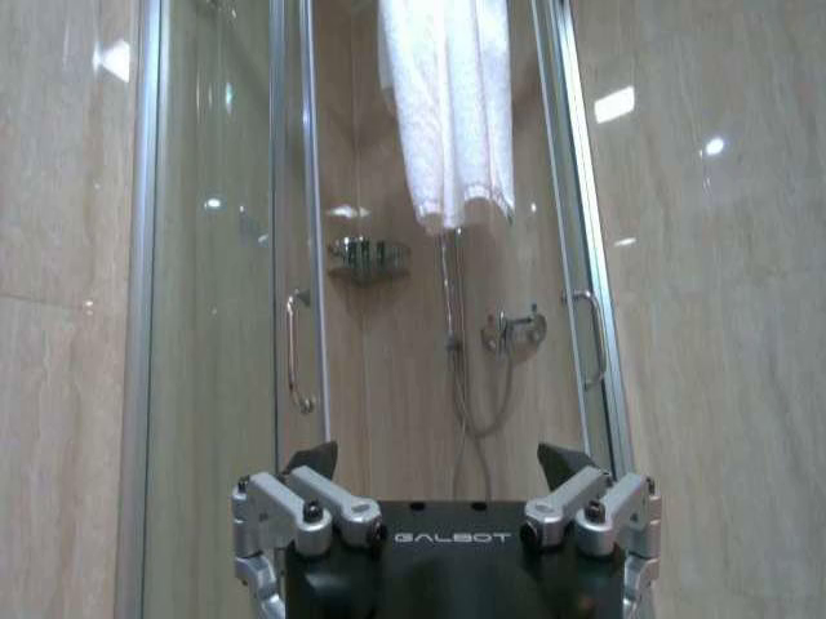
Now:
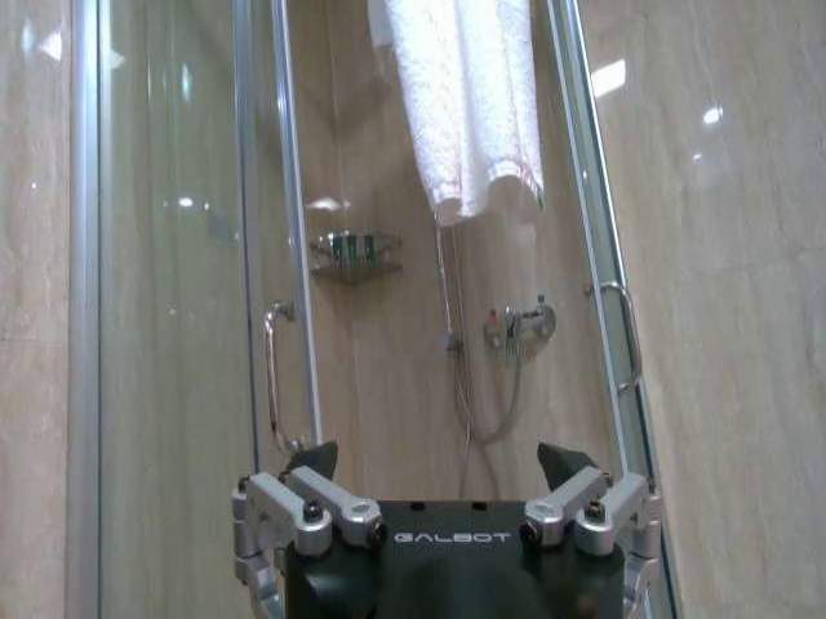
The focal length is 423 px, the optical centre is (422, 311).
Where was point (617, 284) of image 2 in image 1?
[590, 294]
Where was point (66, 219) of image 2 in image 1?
[127, 215]
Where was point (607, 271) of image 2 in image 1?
[582, 282]
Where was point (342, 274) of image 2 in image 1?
[355, 276]
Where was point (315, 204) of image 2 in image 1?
[334, 211]
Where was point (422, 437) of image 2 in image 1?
[423, 429]
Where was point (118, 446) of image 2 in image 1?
[162, 403]
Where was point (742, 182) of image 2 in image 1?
[718, 210]
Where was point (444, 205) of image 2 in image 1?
[428, 218]
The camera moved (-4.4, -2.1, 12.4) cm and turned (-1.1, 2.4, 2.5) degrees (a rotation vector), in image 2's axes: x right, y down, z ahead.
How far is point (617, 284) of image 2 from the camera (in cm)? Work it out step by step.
Same point in image 1: (590, 294)
Lens distortion: small
Without the rotation = (590, 294) rotated by (1.1, -2.4, -2.5) degrees = (569, 279)
Parallax in x = 569 - 617 = -48 px
Pixels from centre = 569 - 422 = 147 px
Depth = (focal length · move right - pixels from centre · move ahead) / parallax = (423 · (-4.4) - 147 · 12.4) / (-48) = (-1861.2 - 1822.8) / (-48) = -3684 / (-48) = 76.8 cm
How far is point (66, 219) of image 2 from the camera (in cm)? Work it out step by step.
Same point in image 1: (127, 215)
Lens distortion: small, but non-square pixels can throw off triangulation
Estimated depth ≈ 70.8 cm
